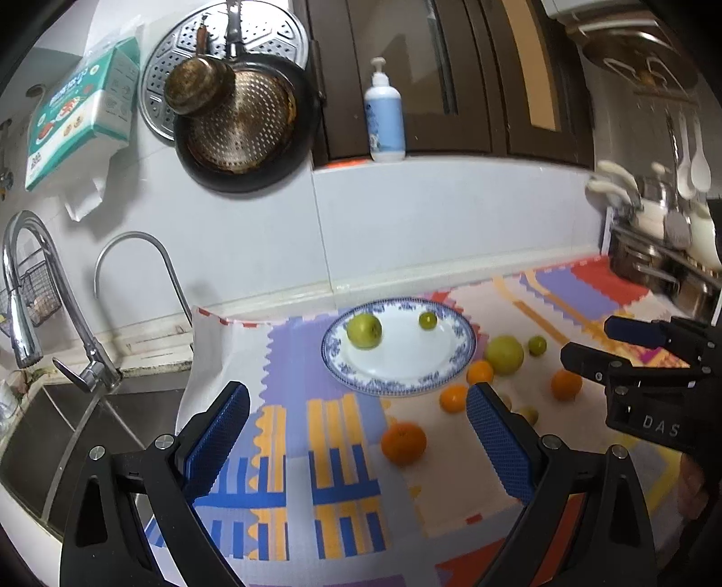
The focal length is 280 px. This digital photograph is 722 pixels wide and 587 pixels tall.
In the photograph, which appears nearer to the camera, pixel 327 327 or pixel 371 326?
pixel 371 326

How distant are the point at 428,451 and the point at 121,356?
628 millimetres

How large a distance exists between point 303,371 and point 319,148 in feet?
1.21

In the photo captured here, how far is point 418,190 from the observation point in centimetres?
42.2

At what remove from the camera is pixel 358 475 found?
0.745 feet

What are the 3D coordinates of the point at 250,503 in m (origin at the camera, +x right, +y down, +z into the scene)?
(-0.102, 0.187, 0.201)

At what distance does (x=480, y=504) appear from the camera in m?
0.18

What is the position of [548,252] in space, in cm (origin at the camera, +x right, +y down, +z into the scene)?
(43.4, -12.4, 51.3)

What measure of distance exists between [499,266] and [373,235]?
262 millimetres

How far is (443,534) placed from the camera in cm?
16.1

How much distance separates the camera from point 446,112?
1.413 feet

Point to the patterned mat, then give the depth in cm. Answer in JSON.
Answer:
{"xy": [289, 451], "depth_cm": 25.6}

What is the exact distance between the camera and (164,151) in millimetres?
313

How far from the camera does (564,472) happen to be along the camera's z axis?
0.05 m

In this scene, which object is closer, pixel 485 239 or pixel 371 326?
pixel 371 326

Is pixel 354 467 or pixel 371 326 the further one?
pixel 371 326

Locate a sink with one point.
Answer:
(45,433)

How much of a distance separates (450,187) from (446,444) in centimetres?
39.4

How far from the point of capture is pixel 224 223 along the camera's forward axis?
1.297ft
